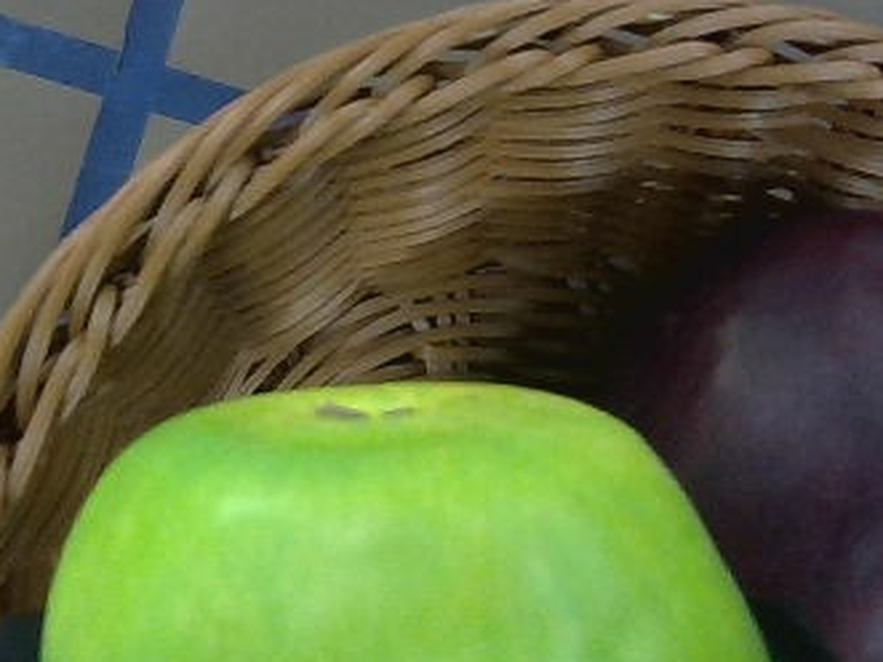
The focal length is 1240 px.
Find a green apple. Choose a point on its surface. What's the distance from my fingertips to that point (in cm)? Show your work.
Where the fingertips would meet: at (390, 649), depth: about 16.0 cm
Green apple: at (404, 609), depth: about 13.3 cm
Ahead = object depth - fingertip depth = 13.3 - 16.0 = -2.7 cm
Right of the fingertips: about 0.0 cm
Down from the fingertips: about -1.4 cm
Straight-line distance = sqrt(ahead^2 + right^2 + down^2) = sqrt((-2.7)^2 + 0.0^2 + (-1.4)^2) = 3.0 cm
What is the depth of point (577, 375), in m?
0.248
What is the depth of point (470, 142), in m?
0.211
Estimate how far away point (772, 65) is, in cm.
20.1
